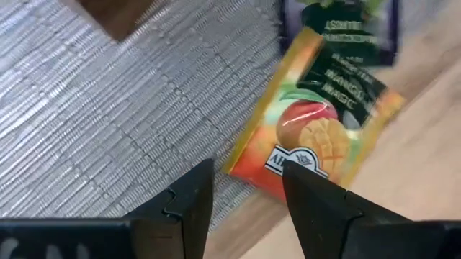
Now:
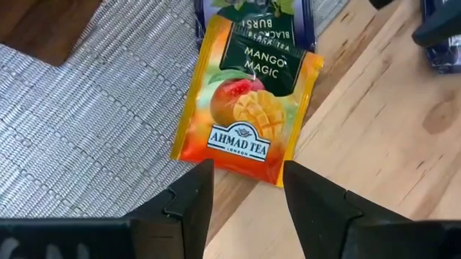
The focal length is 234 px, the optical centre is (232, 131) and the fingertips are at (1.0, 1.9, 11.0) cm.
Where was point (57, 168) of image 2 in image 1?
[102, 157]
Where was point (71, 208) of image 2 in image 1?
[112, 204]
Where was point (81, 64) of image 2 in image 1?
[143, 42]
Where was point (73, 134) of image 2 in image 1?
[124, 120]
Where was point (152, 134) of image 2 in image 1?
[211, 131]
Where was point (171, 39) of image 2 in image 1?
[244, 27]
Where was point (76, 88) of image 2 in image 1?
[135, 69]
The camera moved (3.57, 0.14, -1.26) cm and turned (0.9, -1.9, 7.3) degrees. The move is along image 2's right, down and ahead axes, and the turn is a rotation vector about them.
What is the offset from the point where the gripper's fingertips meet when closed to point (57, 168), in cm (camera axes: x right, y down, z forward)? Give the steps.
In image 1: (102, 157)
Lens distortion: small
Without the rotation = (102, 157) rotated by (-0.9, 1.9, -7.3) degrees = (116, 176)
Disparity in x = 116 - 57 = 59 px
Pixels from centre = 116 - 232 = -116 px
Depth = (focal length * move right - pixels from centre * move ahead) / disparity = (234 * 3.57 - (-116) * (-1.26)) / 59 = (835.38 - 146.16) / 59 = 689.22 / 59 = 11.7 cm
Right of the camera = (x - centre x) * depth / focal length = (57 - 232) * 11.7 / 234 = -8.7 cm
Down from the camera = (y - centre y) * depth / focal length = (168 - 131) * 11.7 / 234 = 1.8 cm
From the fingertips = (right, down, depth) - fingertips = (-8.7, 1.8, 11.7) - (1.0, 1.9, 11.0) = (-9.7, -0.1, 0.7) cm
Is that point where the fingertips would close? no
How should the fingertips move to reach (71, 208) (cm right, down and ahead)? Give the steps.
In image 1: (112, 204)
Lens distortion: small
Without the rotation = (112, 204) rotated by (-0.9, 1.9, -7.3) degrees = (131, 221)
Disparity in x = 131 - 71 = 60 px
Pixels from centre = 131 - 232 = -101 px
Depth = (focal length * move right - pixels from centre * move ahead) / disparity = (234 * 3.57 - (-101) * (-1.26)) / 60 = (835.38 - 127.26) / 60 = 708.12 / 60 = 11.8 cm
Right of the camera = (x - centre x) * depth / focal length = (71 - 232) * 11.8 / 234 = -8.1 cm
Down from the camera = (y - centre y) * depth / focal length = (208 - 131) * 11.8 / 234 = 3.9 cm
From the fingertips = (right, down, depth) - fingertips = (-8.1, 3.9, 11.8) - (1.0, 1.9, 11.0) = (-9.1, 2.0, 0.8) cm
Is that point where the fingertips would close? no
